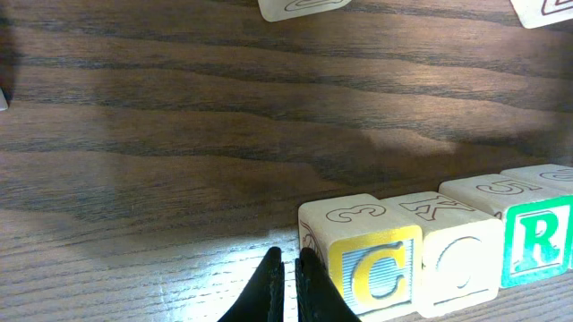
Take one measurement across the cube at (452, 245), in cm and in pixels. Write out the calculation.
Real size ~ 4.0 cm
Edges: (435, 192), (472, 305)
Apparent size = sqrt((472 - 435)**2 + (305 - 192)**2) = 119 px
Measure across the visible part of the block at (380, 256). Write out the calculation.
Real size ~ 3.1 cm
Edges: (321, 259), (420, 255)
Apparent size = sqrt((420 - 321)**2 + (259 - 255)**2) = 99 px
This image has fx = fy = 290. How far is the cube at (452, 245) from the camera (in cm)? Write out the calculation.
Depth = focal length * real size / apparent size = 290 * 4.0 / 119 = 9.7 cm
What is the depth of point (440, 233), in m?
0.09
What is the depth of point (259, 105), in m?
0.10
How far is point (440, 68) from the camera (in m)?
0.11
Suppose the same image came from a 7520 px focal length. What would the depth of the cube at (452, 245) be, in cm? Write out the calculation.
Depth = focal length * real size / apparent size = 7520 * 4.0 / 119 = 252.8 cm
